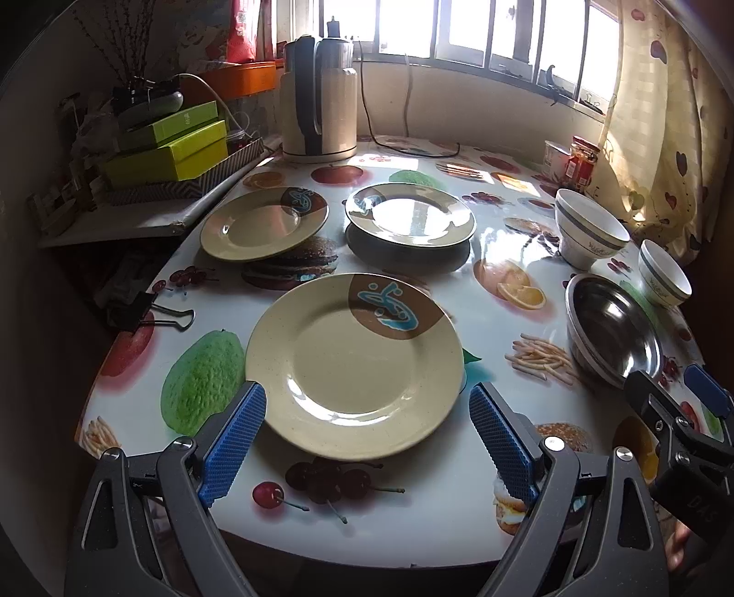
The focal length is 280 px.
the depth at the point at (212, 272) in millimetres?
256

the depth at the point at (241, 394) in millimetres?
96

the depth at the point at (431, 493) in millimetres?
135

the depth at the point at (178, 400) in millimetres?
166

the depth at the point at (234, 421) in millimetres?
81

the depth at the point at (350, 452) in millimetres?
142

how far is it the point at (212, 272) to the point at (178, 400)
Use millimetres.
139

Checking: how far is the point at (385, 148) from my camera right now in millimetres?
520

